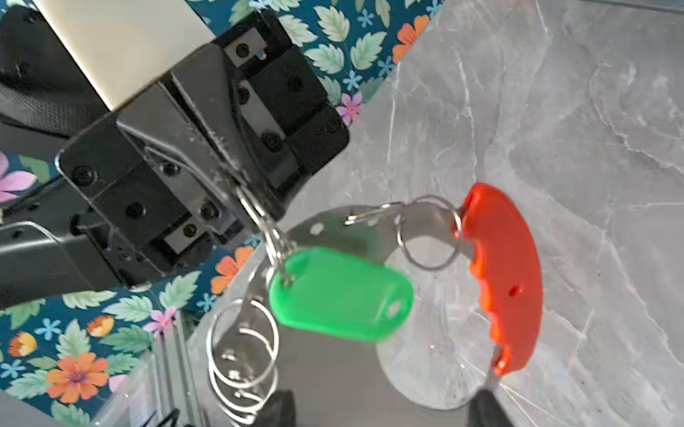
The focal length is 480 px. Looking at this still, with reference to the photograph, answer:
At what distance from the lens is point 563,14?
1.826 feet

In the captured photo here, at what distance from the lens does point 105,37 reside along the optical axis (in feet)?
0.568

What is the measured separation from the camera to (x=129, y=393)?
2.807 feet

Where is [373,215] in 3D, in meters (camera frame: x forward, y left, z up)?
(0.146, -0.010, 0.000)

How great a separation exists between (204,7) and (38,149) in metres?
0.498

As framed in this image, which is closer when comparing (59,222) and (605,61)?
(59,222)

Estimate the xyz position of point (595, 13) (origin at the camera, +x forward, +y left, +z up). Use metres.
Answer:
(0.522, -0.299, 0.222)

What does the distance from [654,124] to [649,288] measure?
0.484 ft

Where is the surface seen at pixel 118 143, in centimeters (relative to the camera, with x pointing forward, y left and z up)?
(18.5, 8.3, 2.6)

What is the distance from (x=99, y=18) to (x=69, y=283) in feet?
0.597

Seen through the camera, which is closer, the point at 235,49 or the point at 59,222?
the point at 235,49

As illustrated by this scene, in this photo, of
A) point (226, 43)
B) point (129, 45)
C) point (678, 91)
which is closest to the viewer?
point (129, 45)

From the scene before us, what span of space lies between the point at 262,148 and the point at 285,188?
18 mm

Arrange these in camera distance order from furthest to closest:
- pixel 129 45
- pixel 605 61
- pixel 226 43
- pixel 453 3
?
pixel 453 3 > pixel 605 61 > pixel 226 43 > pixel 129 45

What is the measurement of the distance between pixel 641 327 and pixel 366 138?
0.446 metres

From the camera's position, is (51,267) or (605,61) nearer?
(51,267)

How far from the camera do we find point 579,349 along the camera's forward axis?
39.5 centimetres

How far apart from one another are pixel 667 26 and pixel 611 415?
1.167 ft

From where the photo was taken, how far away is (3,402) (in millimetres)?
458

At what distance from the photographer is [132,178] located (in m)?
0.194

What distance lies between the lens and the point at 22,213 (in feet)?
0.989

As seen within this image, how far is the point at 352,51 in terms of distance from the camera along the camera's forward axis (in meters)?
0.801

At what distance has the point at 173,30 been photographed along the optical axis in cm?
18.4
